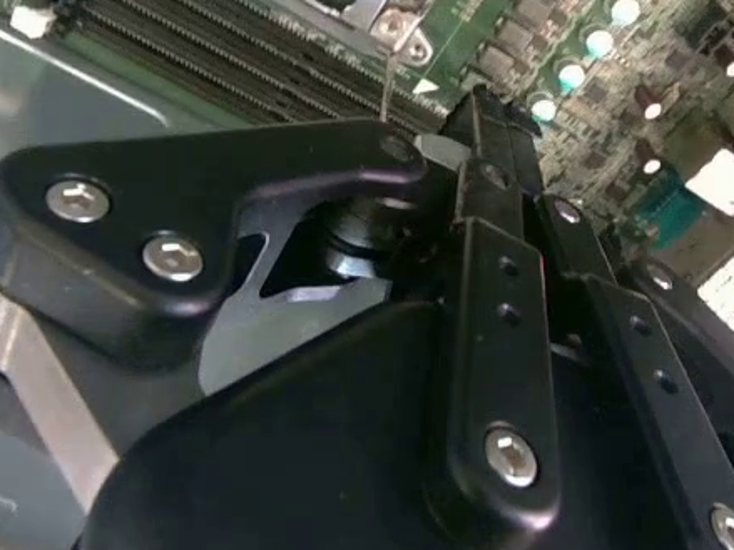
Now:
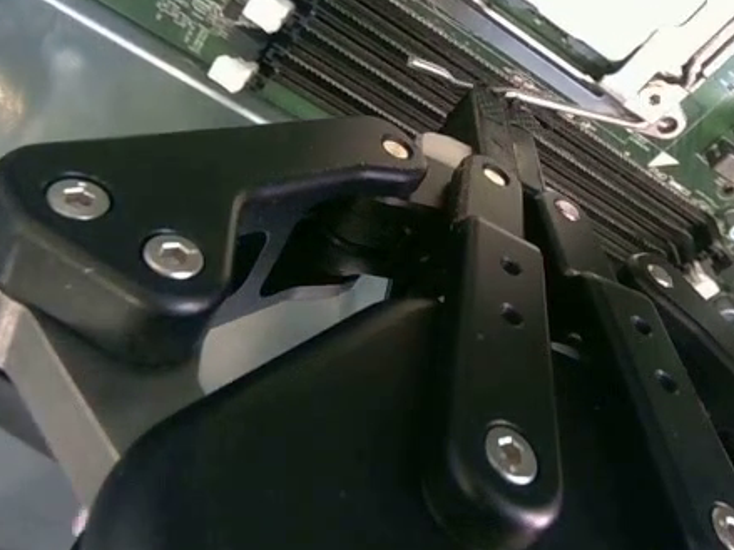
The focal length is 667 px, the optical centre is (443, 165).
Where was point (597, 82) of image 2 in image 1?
[341, 14]
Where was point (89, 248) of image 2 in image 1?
on the gripper
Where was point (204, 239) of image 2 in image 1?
on the gripper
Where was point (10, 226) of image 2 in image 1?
on the gripper
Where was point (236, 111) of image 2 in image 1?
[50, 61]
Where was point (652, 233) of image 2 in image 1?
hidden
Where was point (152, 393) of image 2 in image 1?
on the gripper
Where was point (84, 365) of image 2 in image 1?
on the gripper
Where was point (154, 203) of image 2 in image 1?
on the gripper
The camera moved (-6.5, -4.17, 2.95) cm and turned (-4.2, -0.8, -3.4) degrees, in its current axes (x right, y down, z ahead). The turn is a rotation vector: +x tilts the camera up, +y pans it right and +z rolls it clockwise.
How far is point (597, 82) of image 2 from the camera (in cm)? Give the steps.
Match in image 1: (341, 14)
Lens distortion: small
Without the rotation = (341, 14) rotated by (4.2, 0.8, 3.4) degrees = (359, -44)
Shift in x = 359 − 597 = -238 px
Pixels from centre = 359 − 443 = -84 px
Depth = (focal length × move right − pixels from centre × move ahead) / shift = (667 × (-6.5) − (-84) × 2.95) / (-238) = (-4335.5 − (-247.8)) / (-238) = -4087.7 / (-238) = 17.2 cm
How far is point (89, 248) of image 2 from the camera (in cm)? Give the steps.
Match in image 1: it moves with the camera, so can't triangulate
Depth by eye ≈ 6.6 cm
